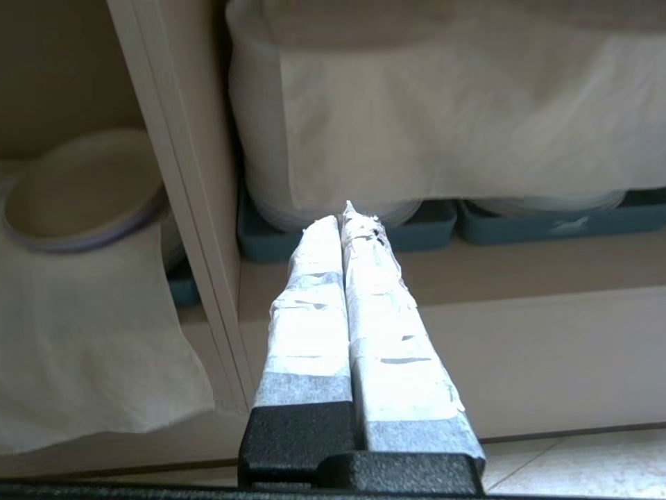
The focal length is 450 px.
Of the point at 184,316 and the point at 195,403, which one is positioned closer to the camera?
the point at 184,316

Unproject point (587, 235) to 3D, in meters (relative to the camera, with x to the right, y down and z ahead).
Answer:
(0.302, -0.017, 0.549)

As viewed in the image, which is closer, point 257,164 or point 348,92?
point 348,92

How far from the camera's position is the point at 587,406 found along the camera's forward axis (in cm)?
68.2

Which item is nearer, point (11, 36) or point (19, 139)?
point (11, 36)

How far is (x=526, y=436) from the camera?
0.733 meters

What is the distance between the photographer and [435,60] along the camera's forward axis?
39.9 centimetres

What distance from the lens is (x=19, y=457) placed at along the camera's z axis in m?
0.642

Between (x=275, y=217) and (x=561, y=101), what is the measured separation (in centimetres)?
30.4

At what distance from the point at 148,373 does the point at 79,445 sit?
270mm

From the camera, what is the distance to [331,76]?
39.5 centimetres

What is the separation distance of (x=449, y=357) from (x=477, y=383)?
8.5 cm

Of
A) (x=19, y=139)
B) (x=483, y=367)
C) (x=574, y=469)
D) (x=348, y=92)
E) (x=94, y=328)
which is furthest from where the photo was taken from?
(x=574, y=469)

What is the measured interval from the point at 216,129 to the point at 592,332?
0.483m

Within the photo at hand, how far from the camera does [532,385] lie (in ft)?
2.014

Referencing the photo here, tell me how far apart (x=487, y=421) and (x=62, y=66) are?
2.583 ft

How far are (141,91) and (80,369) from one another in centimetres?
33.2

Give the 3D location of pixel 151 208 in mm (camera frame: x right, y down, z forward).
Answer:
(-192, -44, 459)

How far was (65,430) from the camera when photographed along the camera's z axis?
19.98 inches

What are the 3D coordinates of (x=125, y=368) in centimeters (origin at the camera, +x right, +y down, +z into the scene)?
(-23.0, 13.1, 47.6)

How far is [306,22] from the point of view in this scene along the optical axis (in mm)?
408

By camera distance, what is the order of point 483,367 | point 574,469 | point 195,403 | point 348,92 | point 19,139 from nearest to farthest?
point 348,92 → point 195,403 → point 483,367 → point 19,139 → point 574,469

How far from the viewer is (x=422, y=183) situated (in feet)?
1.572
